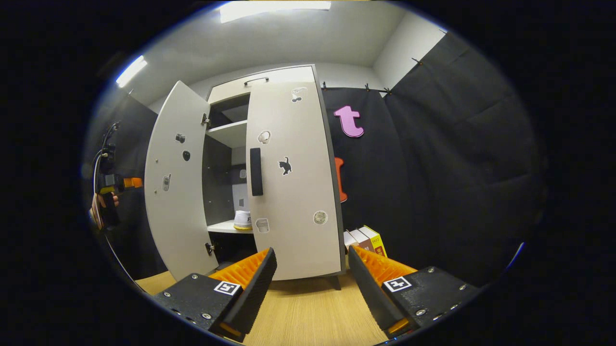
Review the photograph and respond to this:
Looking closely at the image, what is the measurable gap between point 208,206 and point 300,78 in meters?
0.76

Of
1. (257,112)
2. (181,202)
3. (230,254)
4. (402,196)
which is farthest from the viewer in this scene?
(402,196)

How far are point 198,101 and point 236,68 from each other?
1889mm

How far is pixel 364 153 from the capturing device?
95.5 centimetres

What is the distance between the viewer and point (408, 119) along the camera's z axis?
85.8 centimetres

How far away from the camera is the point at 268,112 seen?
1.691 ft

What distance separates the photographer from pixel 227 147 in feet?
2.51

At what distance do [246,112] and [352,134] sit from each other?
0.69 metres

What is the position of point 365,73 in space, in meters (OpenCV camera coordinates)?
(0.815, -1.676, 1.623)

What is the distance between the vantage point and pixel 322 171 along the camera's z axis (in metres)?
0.48

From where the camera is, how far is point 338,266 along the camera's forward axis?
442 millimetres

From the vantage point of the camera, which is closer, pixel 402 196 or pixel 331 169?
pixel 331 169

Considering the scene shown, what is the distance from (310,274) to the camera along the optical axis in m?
0.43

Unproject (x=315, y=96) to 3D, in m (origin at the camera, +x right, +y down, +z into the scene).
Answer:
(0.029, -0.356, 0.526)

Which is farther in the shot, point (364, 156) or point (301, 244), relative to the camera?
point (364, 156)

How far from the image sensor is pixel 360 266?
0.11 meters

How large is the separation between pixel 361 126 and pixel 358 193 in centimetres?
52.9

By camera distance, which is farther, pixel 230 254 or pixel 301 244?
pixel 230 254

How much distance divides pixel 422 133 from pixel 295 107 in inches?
32.18

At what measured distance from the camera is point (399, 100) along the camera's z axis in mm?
914

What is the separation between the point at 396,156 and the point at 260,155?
890 mm

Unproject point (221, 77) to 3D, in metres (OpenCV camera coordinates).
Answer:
(-1.279, -1.662, 1.523)

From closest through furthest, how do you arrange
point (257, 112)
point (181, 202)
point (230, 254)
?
point (181, 202)
point (257, 112)
point (230, 254)
